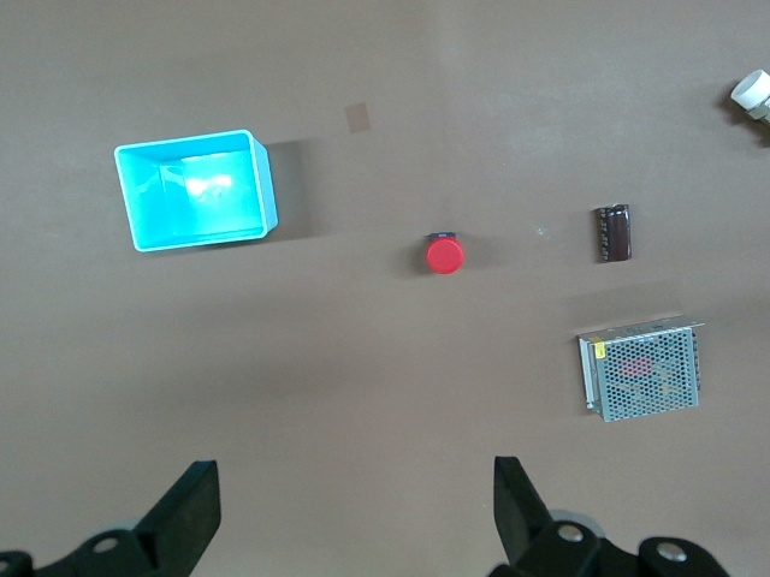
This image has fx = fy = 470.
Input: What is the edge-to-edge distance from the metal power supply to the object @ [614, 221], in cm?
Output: 8
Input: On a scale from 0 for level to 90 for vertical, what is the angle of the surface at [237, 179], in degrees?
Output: 1
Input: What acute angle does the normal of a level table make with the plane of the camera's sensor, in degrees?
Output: 79
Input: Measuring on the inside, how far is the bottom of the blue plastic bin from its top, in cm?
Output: 7
